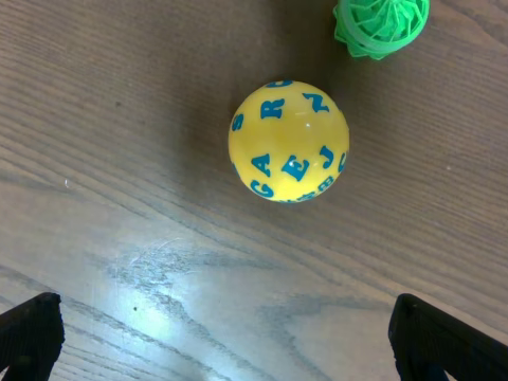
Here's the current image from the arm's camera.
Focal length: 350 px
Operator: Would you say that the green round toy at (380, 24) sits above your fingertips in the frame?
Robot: Yes.
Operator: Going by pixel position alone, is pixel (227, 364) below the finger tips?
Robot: Yes.
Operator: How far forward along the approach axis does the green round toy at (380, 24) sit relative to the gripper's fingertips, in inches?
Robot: Depth-wise, along the approach, the green round toy at (380, 24) lies in front of the fingers by 5.9in.
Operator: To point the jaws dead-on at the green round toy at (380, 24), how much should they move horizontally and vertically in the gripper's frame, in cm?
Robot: In gripper coordinates, pointing the fingers straight at the green round toy at (380, 24) calls for a shift of 9.2cm to the right and 7.2cm up.
